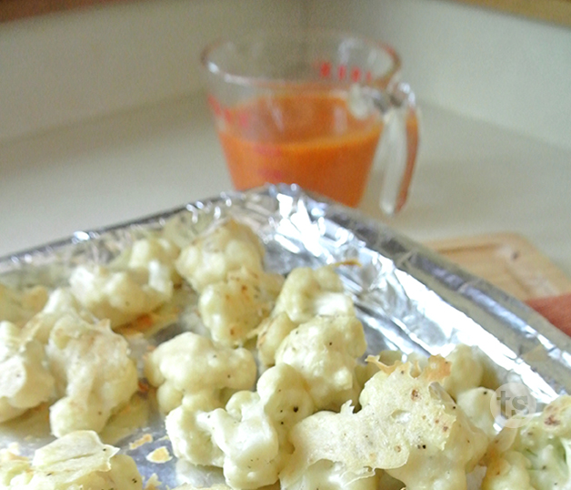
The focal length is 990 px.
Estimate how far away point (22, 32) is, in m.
0.657
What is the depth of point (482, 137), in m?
0.720
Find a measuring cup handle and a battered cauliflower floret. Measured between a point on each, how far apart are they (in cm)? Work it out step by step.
Measuring cup handle: at (400, 148), depth ≈ 57.8 cm
Battered cauliflower floret: at (88, 374), depth ≈ 44.9 cm
Offset in the image plane ≈ 19.3 cm
Depth offset = 57.8 − 44.9 = 12.9 cm
Straight-line distance = √(offset in the image plane² + depth offset²) = √(19.3² + 12.9²) = 23.2 cm
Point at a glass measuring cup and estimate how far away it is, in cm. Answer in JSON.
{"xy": [314, 113], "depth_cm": 59.5}
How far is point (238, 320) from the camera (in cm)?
48.3
